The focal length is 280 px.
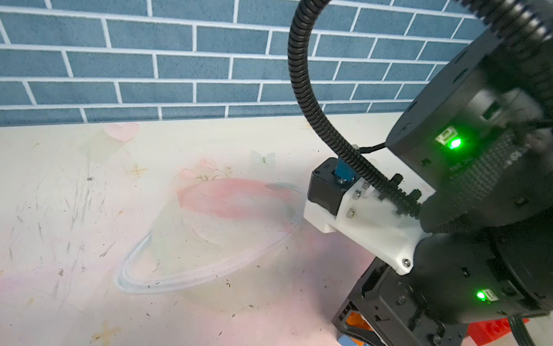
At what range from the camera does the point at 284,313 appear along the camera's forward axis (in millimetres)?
279

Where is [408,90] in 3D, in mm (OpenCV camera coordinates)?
(288, -161, 679)

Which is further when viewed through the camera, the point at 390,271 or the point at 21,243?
the point at 21,243

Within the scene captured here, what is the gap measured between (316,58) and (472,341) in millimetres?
461

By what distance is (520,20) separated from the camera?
0.299ft

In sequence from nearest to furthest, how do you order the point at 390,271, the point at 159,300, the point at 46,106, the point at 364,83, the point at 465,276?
1. the point at 465,276
2. the point at 390,271
3. the point at 159,300
4. the point at 46,106
5. the point at 364,83

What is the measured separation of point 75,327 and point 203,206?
0.602 ft

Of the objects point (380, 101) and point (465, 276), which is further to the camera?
point (380, 101)

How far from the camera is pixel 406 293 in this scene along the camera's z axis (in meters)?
0.178

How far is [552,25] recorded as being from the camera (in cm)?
8.9

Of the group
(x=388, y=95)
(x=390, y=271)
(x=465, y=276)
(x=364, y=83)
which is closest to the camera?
(x=465, y=276)

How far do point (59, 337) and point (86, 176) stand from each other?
0.198 m

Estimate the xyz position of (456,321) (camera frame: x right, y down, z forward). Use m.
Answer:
(0.107, 0.084, 0.165)

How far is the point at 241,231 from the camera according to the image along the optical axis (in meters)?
0.343

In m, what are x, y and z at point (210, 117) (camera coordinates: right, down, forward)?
(-0.127, -0.093, 0.535)

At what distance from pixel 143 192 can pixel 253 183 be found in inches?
5.95

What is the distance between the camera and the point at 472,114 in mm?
107

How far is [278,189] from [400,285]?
249 millimetres

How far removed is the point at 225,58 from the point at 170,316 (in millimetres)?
382

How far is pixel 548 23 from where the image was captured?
0.293 ft

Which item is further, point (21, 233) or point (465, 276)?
point (21, 233)

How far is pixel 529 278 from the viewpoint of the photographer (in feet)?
0.416

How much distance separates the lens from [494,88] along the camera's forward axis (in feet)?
0.340
